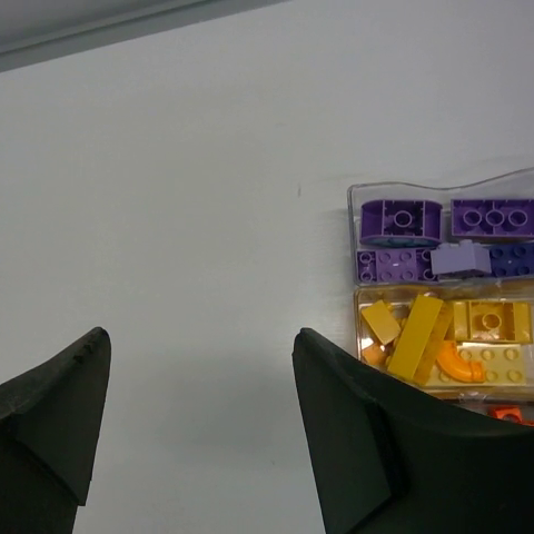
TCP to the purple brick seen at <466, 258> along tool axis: 136 millimeters.
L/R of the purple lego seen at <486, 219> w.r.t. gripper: Right.
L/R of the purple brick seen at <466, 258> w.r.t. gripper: Right.
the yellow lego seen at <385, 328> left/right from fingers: Right: 141 millimeters.
